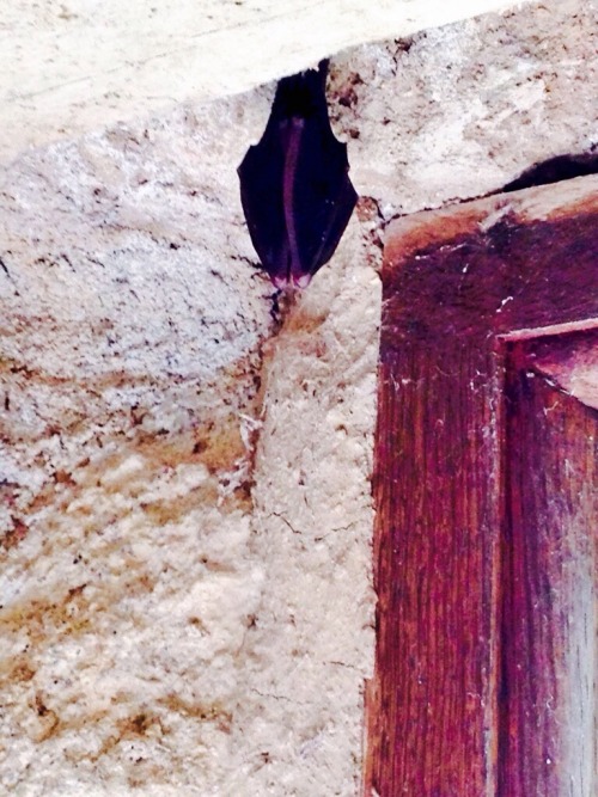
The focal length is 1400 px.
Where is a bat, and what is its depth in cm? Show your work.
Position in the image: (297, 183)
Edges: (292, 286), (306, 71)
Apparent span = sqrt((306 - 292)^2 + (286 - 71)^2) = 215 px
Real span ≈ 8.7 cm
Distance from the camera = focal length * real span / apparent span = 1400 * 8.7 / 215 = 56.7 cm
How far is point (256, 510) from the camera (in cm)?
56.6
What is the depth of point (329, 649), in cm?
52.9
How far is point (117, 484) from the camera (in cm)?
57.3
